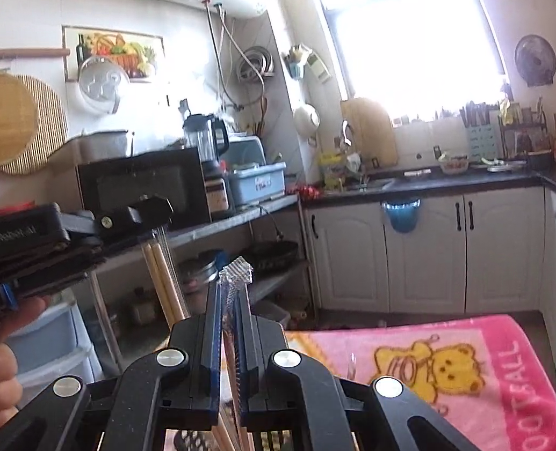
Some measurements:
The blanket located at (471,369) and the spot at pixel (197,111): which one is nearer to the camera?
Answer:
Looks like the blanket located at (471,369).
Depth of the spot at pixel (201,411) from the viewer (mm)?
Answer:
I'd say 67 mm.
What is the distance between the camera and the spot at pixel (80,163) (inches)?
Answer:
Roughly 33 in.
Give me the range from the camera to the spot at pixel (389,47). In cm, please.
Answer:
It's roughly 188 cm from the lens.
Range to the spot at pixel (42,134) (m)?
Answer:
I'd estimate 0.95 m.
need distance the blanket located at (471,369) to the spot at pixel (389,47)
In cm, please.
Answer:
The distance is about 205 cm.
